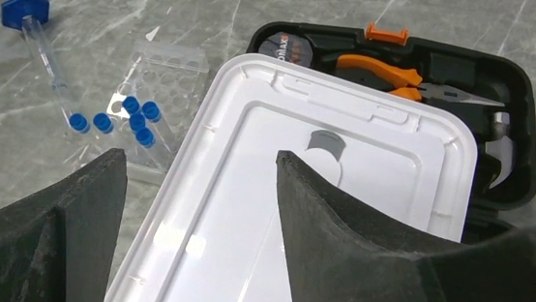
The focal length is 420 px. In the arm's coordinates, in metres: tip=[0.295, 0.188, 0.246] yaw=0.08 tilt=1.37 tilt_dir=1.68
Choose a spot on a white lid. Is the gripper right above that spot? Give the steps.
White lid: pixel (200, 287)
Spot straight below the gripper: (245, 253)
Offset right in the image ≈ -0.035 m
Offset up in the image ≈ -0.024 m
Image right, in the arm's axes = (cos(yaw), sin(yaw)) = (cos(0.08), sin(0.08)) = (0.997, 0.080)
Image up, in the arm's axes = (-sin(yaw), cos(yaw)) = (-0.080, 0.997)
Move = offset right · image right + offset up · image up = -0.035 · (0.997, 0.080) + (-0.024) · (-0.080, 0.997) = (-0.033, -0.027) m
New position = tip + move = (0.295, 0.188) + (-0.033, -0.027) = (0.262, 0.161) m
Length of the move = √((-0.033)² + (-0.027)²) = 0.043 m
Lined up (within 0.02 m)? 0.043 ≥ 0.02, so no
